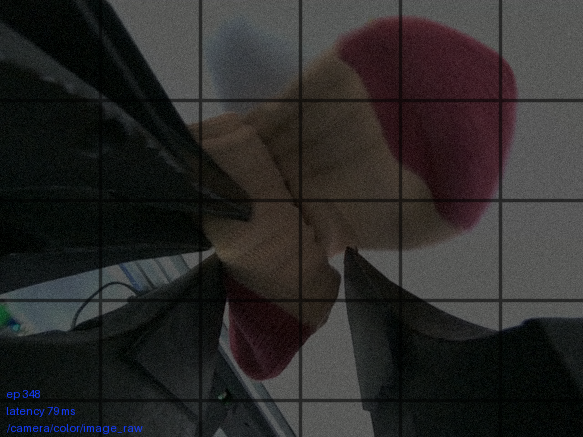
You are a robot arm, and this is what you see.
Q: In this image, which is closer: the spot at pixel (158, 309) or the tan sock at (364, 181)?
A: spot at pixel (158, 309)
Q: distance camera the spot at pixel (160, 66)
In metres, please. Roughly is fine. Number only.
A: 0.17
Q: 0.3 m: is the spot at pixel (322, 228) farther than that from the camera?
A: No
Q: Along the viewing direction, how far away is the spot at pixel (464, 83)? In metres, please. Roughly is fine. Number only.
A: 0.10
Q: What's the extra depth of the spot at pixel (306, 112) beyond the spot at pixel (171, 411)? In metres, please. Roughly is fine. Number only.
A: 0.04
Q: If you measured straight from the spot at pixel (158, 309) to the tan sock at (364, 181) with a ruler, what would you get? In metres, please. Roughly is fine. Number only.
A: 0.08
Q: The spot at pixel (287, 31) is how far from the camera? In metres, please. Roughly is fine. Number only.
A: 0.13
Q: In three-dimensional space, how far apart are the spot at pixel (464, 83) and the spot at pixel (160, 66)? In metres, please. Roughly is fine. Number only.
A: 0.13
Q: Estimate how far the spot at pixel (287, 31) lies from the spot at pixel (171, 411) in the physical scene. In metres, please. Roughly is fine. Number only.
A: 0.12
